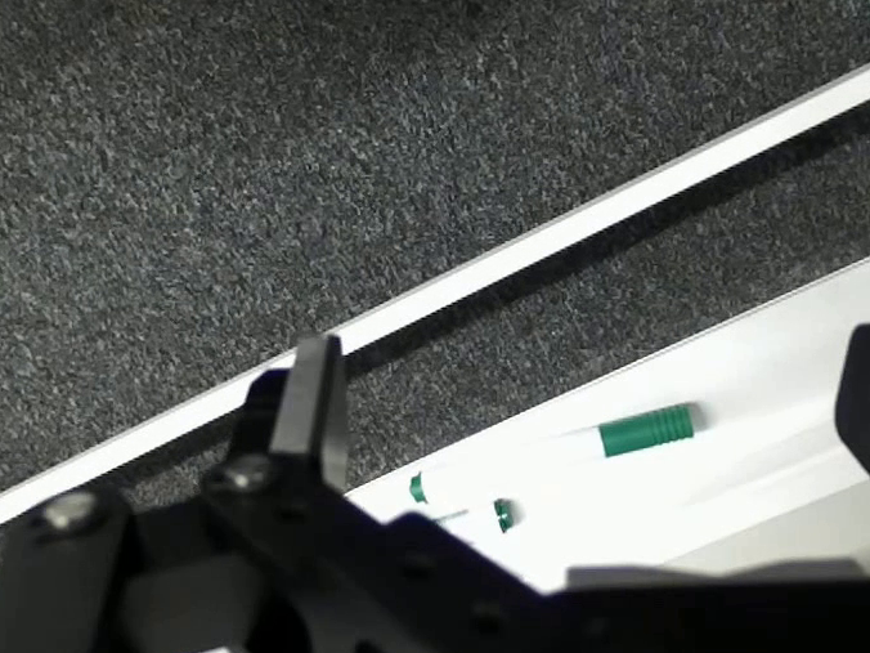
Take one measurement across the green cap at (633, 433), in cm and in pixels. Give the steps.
Actual size ≈ 4.5 cm
Edge pixels: (601, 441), (692, 419)
Size in pixels = √((692 − 601)² + (441 − 419)²) = 94 px
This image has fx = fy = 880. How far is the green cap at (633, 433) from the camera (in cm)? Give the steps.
Distance = focal length × actual size / size in pixels = 880 × 4.5 / 94 = 42.1 cm
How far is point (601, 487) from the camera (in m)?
0.440
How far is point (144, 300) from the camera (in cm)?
119.4
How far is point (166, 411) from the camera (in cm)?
116.7
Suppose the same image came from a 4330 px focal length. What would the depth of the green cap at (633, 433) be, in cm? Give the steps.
Distance = focal length × actual size / size in pixels = 4330 × 4.5 / 94 = 207.3 cm
